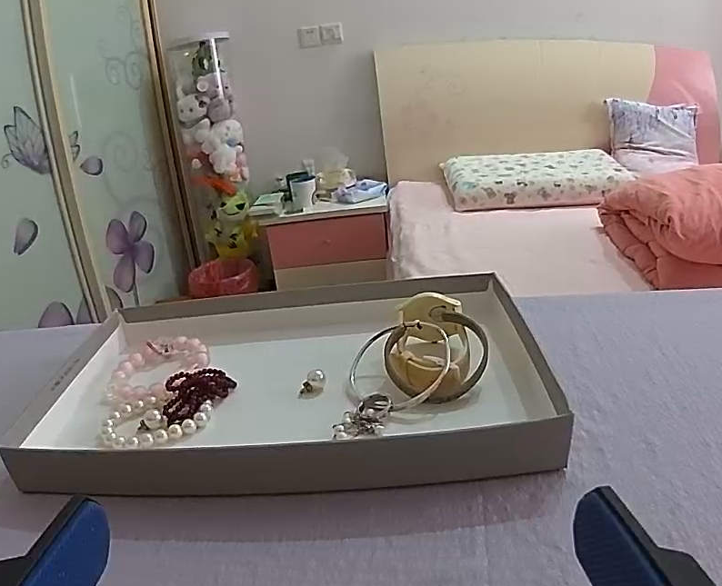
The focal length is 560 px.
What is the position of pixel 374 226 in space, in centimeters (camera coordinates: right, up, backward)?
(4.8, 23.8, -200.5)

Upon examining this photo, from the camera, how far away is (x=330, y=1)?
2.028 m

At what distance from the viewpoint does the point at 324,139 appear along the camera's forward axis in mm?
2239

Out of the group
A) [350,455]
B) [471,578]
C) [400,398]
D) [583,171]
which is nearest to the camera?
[471,578]

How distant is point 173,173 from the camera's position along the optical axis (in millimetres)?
2250

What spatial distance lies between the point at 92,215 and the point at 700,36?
2.517 metres

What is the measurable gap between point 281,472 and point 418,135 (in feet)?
6.642

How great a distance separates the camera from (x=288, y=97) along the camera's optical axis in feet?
7.151

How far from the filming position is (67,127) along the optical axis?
1.453 m

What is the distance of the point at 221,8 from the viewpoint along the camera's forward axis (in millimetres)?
2041

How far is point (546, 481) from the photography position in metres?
0.264

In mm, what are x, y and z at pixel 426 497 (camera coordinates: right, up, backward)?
(33, -101, -265)

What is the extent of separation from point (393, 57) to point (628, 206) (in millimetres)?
1144

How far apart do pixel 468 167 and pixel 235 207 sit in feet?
2.949

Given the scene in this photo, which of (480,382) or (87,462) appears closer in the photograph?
(87,462)

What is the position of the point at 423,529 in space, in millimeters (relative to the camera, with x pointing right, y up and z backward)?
(30, -110, -245)

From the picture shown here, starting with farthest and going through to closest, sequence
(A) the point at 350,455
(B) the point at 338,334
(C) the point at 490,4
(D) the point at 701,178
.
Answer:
(C) the point at 490,4 → (D) the point at 701,178 → (B) the point at 338,334 → (A) the point at 350,455

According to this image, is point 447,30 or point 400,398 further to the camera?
point 447,30

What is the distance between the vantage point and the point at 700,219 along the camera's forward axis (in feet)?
3.400

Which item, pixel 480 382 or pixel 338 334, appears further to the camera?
pixel 338 334

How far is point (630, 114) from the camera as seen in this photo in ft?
6.391

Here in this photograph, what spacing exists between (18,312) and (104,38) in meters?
1.049

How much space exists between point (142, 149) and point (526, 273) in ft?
4.822
